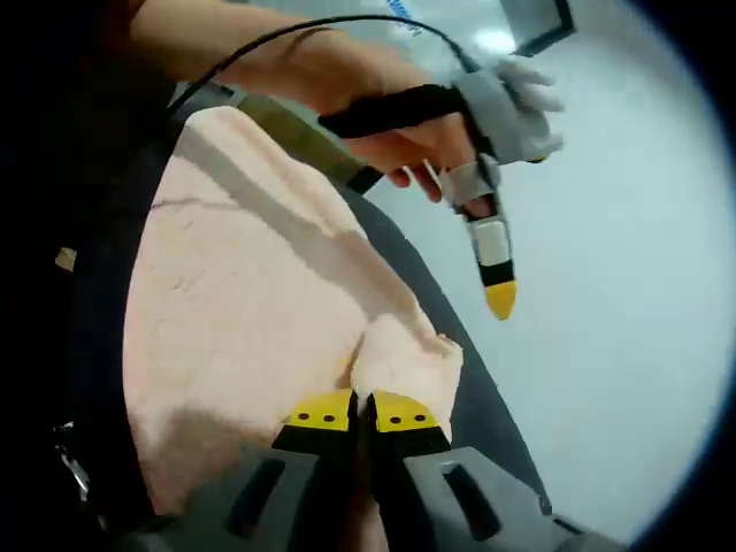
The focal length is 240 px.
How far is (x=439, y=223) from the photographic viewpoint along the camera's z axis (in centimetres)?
71.5

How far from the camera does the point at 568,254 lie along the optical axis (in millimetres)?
474

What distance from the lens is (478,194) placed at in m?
0.126

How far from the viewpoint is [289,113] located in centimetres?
61.4

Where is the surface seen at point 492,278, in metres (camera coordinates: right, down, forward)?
(0.090, 0.002, 0.157)

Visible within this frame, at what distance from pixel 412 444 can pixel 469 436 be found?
0.255m

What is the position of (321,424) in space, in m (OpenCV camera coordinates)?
(-0.016, 0.054, 0.075)

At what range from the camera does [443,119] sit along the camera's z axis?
11.7 cm

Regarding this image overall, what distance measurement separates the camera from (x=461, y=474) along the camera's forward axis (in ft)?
0.156

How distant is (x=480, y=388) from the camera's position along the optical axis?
1.276 feet

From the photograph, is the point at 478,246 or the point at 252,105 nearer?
the point at 478,246

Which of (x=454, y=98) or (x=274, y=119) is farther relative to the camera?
(x=274, y=119)

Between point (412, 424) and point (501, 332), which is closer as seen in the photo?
point (412, 424)

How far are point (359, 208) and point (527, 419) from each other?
687mm

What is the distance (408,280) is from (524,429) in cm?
51.6

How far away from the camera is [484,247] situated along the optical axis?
0.145m

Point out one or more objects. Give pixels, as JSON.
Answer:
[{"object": "pale pink towel", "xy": [242, 311]}, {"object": "black cable", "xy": [296, 28]}]

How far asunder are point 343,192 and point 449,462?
55.1 centimetres
